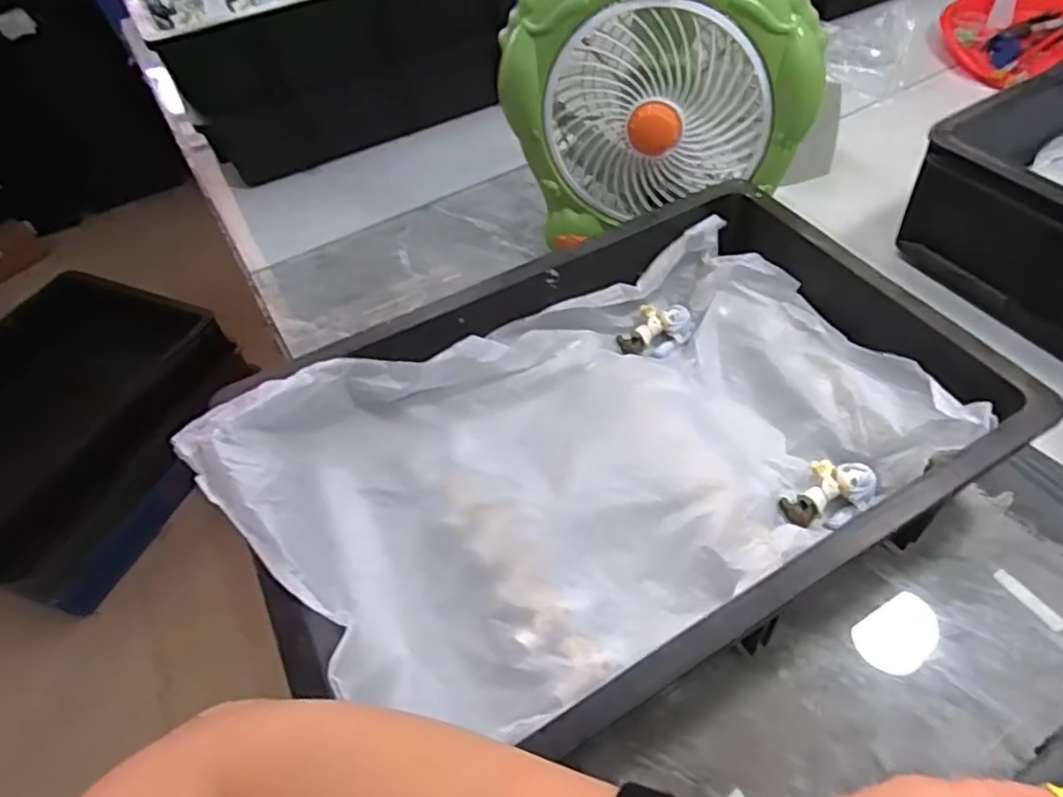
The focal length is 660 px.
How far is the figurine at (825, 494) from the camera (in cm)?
45.3
